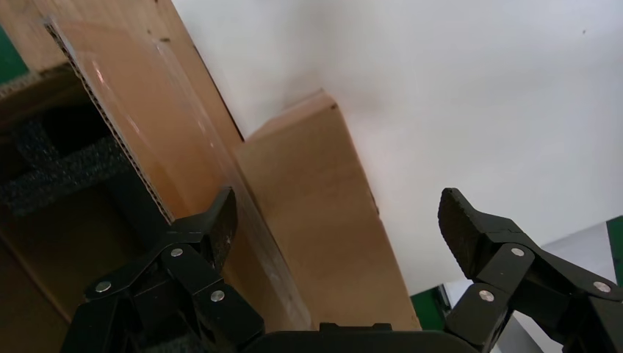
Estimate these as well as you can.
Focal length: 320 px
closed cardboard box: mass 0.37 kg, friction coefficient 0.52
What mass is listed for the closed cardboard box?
0.37 kg
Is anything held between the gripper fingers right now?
No, nothing gripped
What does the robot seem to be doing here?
It looks like it's lining up to pick up the closed cardboard box.
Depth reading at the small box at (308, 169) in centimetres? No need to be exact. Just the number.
15
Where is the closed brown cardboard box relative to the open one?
It's right next to the open box, beside its flap.
